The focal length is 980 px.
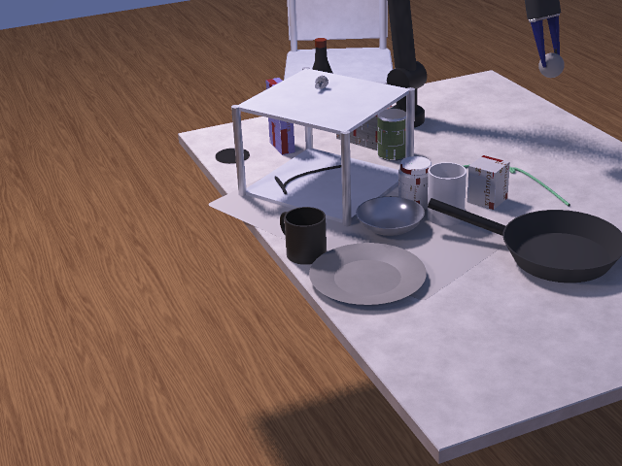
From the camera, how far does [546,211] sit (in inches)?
80.68

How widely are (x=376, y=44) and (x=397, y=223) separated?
3701 millimetres

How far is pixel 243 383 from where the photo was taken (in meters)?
2.956

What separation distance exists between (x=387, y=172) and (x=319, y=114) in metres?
0.292

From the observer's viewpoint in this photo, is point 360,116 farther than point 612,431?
No

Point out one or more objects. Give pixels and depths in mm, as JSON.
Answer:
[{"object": "pan", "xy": [553, 242], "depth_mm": 2016}, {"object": "plate", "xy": [367, 273], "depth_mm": 1937}]

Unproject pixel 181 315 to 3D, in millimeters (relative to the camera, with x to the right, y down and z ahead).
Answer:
(-437, 276, 3293)

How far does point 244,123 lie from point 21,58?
3.451 metres

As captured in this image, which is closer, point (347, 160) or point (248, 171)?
point (347, 160)

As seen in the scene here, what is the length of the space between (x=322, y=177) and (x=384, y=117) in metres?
0.211

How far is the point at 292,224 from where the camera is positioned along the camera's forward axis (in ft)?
6.389

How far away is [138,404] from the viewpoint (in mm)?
2891

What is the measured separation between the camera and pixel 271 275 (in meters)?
3.492

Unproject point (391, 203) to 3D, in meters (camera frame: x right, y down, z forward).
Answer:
(0.176, -0.065, 2.144)

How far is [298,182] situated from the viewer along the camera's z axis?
229.1cm

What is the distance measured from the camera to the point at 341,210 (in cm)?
216.2

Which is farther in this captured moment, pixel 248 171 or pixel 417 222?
pixel 248 171

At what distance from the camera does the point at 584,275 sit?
6.118 feet
